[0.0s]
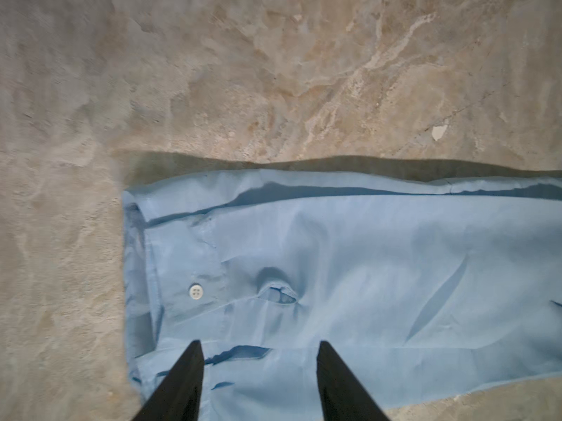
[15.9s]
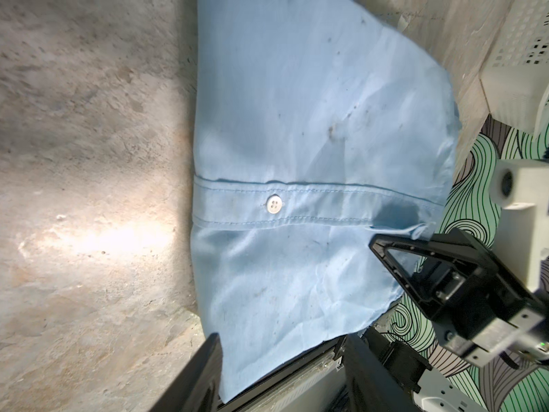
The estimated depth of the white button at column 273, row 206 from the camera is 151 mm.
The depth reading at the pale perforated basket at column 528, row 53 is 360 mm.
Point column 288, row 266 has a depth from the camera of 174 mm.
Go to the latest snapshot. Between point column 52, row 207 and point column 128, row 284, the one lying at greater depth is point column 128, row 284.
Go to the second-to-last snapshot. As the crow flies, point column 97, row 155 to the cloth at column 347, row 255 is 256 mm.
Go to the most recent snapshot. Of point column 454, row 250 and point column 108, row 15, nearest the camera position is point column 108, row 15.
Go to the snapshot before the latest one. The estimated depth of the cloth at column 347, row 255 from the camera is 248 mm.
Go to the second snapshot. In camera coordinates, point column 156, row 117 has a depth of 127 mm.
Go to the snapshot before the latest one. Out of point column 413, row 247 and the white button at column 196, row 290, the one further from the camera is point column 413, row 247.
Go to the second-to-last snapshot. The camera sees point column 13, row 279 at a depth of 193 mm.
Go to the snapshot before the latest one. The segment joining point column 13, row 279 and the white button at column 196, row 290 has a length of 170 mm.
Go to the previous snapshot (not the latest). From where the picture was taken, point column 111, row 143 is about 204 mm away.
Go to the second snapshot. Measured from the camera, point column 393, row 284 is 231 mm away.
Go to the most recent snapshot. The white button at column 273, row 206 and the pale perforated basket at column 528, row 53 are 513 mm apart.
